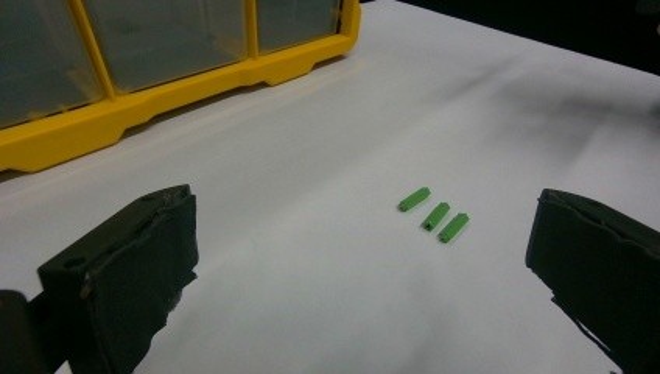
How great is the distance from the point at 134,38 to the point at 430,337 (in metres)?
0.25

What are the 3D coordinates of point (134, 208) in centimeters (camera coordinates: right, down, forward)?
(-4.1, 0.5, 7.1)

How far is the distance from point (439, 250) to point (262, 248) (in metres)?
0.10

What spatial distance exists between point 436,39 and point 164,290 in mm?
495

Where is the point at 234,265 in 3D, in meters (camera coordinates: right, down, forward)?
(-0.046, 0.039, 0.166)

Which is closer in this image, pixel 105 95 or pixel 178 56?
pixel 105 95

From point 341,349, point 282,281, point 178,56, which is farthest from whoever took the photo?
point 178,56

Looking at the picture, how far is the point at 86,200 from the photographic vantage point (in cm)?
18.7

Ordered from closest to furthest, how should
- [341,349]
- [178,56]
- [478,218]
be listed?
[341,349] → [478,218] → [178,56]

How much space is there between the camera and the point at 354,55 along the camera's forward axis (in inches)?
15.45

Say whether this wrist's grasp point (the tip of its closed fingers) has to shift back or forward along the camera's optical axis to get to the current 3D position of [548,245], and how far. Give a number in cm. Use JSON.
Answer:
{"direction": "back", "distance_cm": 3.3}

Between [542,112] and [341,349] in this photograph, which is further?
[542,112]

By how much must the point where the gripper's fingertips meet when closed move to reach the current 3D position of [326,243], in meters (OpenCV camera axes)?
(-0.012, 0.024, 0.070)

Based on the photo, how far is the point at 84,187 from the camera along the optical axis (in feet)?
0.64

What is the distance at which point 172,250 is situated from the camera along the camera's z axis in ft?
0.24

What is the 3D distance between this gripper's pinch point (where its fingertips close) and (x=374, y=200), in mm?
100

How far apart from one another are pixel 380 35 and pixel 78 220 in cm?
41.3

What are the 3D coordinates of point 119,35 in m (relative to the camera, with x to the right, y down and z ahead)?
(-0.131, -0.095, 0.210)

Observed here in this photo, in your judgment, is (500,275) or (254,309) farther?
(500,275)

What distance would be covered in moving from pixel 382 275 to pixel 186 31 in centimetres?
21.5

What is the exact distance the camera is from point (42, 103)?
0.650ft

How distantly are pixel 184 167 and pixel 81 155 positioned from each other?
6.7 centimetres

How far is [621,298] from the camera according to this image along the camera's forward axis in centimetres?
6.4

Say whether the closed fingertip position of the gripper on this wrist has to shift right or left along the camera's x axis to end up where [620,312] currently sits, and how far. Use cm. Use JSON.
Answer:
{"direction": "right", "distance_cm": 4.6}

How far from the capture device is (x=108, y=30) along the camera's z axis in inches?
8.05

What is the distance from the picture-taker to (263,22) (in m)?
0.29

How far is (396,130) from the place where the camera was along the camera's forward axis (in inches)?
10.91
